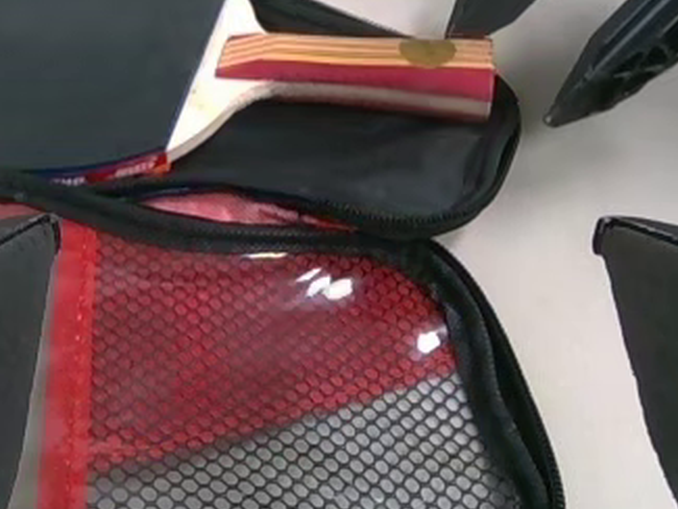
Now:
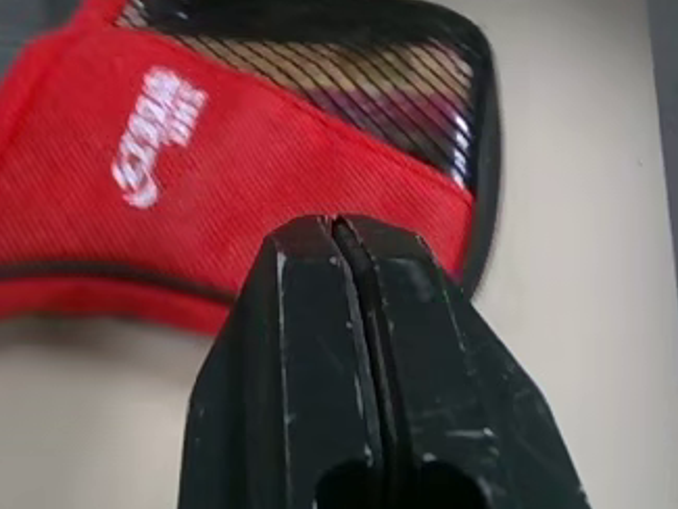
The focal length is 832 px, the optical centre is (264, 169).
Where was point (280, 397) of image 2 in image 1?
on the gripper
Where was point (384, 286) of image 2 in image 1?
on the gripper
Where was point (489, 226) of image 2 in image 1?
out of view
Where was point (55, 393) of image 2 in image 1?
out of view
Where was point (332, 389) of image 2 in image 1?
on the gripper
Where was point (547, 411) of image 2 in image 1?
on the gripper
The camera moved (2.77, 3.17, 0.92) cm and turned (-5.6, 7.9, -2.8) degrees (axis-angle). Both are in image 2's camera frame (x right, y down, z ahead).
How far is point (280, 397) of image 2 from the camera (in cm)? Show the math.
In image 1: it moves with the camera, so can't triangulate
Estimated depth ≈ 6.2 cm
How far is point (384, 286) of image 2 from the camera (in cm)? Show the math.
In image 1: it moves with the camera, so can't triangulate
Estimated depth ≈ 7.3 cm
